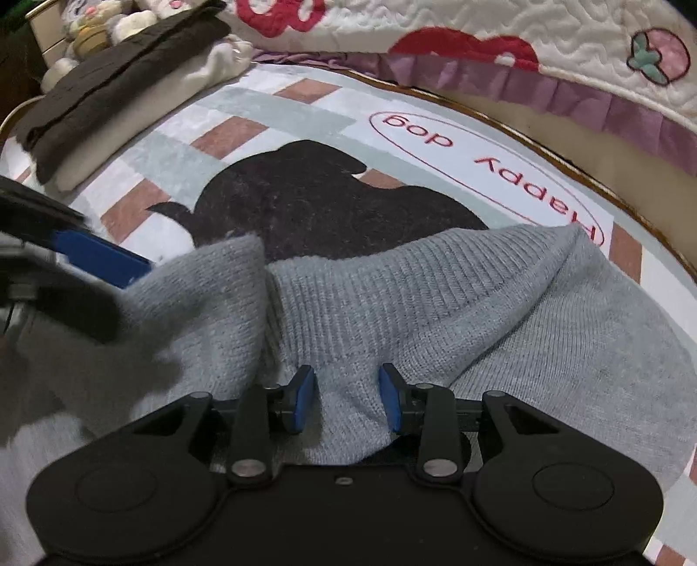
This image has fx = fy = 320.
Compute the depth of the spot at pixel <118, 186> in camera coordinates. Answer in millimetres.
That's 290 millimetres.
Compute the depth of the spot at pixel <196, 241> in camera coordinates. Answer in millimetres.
That's 230 millimetres.
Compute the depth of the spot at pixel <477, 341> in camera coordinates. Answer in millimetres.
That's 136 millimetres.
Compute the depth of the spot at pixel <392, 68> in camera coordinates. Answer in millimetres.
That's 374 millimetres.
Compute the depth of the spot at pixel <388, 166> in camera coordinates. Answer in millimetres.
That's 274 millimetres.
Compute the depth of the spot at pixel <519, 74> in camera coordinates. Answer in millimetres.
That's 270 millimetres.
